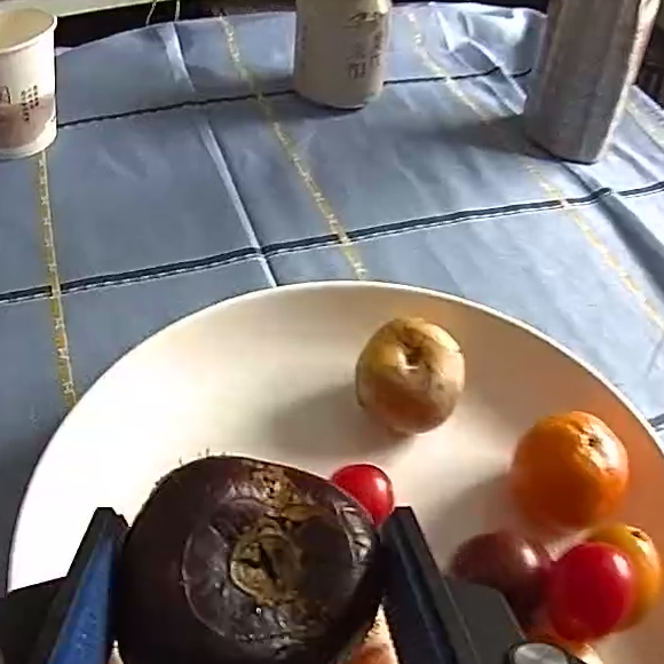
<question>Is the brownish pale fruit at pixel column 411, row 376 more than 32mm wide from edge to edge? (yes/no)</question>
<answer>Yes</answer>
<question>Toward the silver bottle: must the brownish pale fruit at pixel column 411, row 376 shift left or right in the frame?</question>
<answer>Right</answer>
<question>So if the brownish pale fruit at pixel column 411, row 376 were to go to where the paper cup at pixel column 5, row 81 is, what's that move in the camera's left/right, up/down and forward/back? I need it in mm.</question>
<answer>Left by 210mm, up by 172mm, forward by 116mm</answer>
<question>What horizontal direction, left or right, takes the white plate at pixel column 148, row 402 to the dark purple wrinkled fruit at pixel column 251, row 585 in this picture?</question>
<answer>Right</answer>
